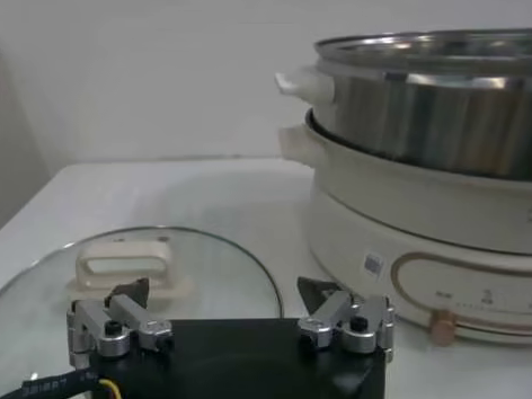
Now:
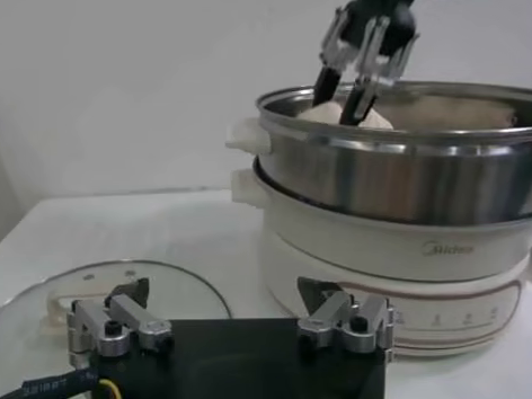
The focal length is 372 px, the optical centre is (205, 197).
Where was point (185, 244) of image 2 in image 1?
[220, 211]
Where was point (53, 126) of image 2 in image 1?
[80, 85]
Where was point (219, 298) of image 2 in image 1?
[261, 268]
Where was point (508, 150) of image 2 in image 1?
out of view
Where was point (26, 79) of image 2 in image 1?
[52, 33]
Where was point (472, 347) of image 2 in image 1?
out of view
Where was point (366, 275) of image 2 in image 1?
[446, 245]
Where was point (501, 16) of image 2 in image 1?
out of view
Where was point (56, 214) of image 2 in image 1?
[83, 178]
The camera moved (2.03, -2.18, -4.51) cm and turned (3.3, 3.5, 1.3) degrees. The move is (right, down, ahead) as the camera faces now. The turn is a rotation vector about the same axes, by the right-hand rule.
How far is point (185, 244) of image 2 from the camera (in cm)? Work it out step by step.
Match in image 1: (220, 211)
Lens distortion: small
Corrected for the turn = (220, 211) rotated by (-3.3, -3.5, -1.3) degrees = (198, 232)
Disparity in x = 198 − 185 = 13 px
Pixels from centre = 198 − 205 = -7 px
Depth = (focal length × move right − pixels from centre × move ahead) ÷ disparity = (372 × 2.03 − (-7) × (-4.51)) ÷ 13 = (755.16 − 31.57) ÷ 13 = 723.59 ÷ 13 = 55.7 cm
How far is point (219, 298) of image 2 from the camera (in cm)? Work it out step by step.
Match in image 1: (261, 268)
Lens distortion: small
Corrected for the turn = (261, 268) rotated by (-3.3, -3.5, -1.3) degrees = (240, 289)
Disparity in x = 240 − 219 = 21 px
Pixels from centre = 240 − 205 = 35 px
Depth = (focal length × move right − pixels from centre × move ahead) ÷ disparity = (372 × 2.03 − 35 × (-4.51)) ÷ 21 = (755.16 − (-157.85)) ÷ 21 = 913.01 ÷ 21 = 43.5 cm
